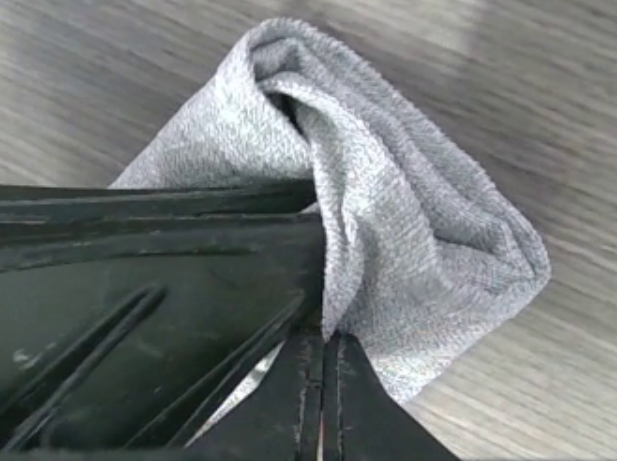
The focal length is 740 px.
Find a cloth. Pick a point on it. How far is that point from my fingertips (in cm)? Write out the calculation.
Where the fingertips would meet: pixel (326, 346), depth ≈ 14.9 cm
Cloth: pixel (436, 259), depth ≈ 13.4 cm
Ahead = object depth − fingertip depth = 13.4 − 14.9 = -1.5 cm
Right of the fingertips ≈ 2.0 cm
Down from the fingertips ≈ -1.8 cm
Distance = √(ahead² + right² + down²) = √((-1.5)² + 2.0² + (-1.8)²) = 3.1 cm
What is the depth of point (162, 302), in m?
0.130
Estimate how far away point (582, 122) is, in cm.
13.3
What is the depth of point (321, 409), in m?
0.104
